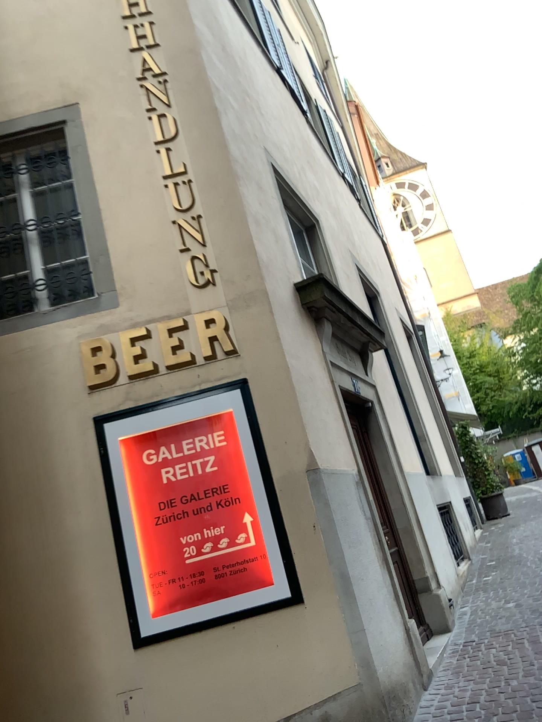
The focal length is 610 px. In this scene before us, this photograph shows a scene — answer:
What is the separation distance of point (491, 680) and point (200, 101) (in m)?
4.82

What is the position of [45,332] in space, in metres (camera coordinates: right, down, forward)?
(-1.58, -0.18, 4.23)

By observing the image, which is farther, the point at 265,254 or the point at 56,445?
the point at 265,254

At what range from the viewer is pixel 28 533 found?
3.84m

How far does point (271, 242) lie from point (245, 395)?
4.86 feet

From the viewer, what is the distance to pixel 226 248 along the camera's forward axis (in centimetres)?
436

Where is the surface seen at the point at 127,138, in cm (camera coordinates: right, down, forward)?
(-112, -171, 468)

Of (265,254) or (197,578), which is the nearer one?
(197,578)

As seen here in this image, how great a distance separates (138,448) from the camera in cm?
403

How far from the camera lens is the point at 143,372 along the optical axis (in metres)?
4.11

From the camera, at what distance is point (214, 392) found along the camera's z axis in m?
4.06

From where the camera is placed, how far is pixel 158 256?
4.37 meters

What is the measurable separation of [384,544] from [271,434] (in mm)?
1556

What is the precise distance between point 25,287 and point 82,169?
3.27ft

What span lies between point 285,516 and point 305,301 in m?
1.83

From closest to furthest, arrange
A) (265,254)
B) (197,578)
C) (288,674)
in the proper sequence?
(288,674) → (197,578) → (265,254)

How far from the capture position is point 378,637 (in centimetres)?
393

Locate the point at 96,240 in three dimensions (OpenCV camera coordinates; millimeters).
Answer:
(-1291, -875, 4445)

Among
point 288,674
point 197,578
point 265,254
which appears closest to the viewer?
point 288,674

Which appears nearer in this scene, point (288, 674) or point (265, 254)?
point (288, 674)

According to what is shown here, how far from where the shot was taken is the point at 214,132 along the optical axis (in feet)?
15.7

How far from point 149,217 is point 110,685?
122 inches

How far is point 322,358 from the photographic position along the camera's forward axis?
4922mm
